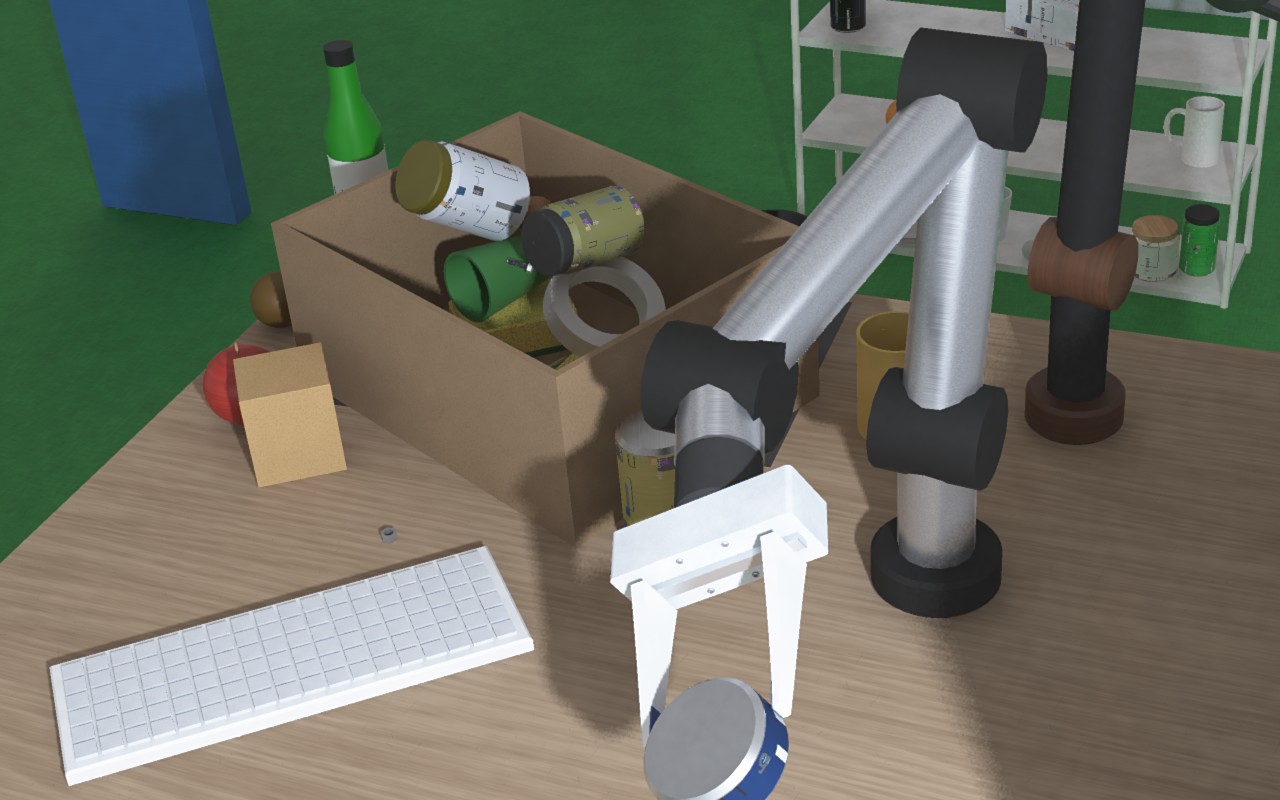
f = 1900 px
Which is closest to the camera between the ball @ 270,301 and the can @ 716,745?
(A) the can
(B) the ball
(A)
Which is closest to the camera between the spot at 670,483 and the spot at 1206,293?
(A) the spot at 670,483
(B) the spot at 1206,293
(A)
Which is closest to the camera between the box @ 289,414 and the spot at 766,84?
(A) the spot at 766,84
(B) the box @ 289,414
(B)
